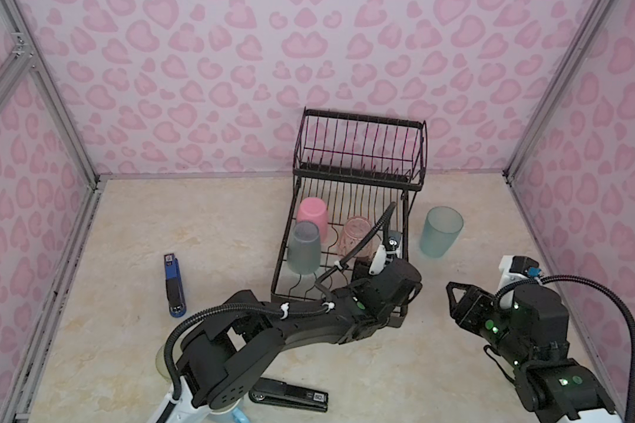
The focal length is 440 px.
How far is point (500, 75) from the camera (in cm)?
103.6
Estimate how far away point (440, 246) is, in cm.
103.7
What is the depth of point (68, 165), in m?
1.161
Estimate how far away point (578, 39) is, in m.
0.948
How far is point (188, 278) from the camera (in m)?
1.026
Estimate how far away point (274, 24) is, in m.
0.950
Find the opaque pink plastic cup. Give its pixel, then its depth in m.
(314, 209), 0.990 m
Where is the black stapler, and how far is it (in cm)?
(263, 389), 80.6 cm
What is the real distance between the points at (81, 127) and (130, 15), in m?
0.352
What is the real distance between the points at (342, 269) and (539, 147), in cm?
72.9
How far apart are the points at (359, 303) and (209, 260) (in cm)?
45.4
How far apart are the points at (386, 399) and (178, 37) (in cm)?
86.6
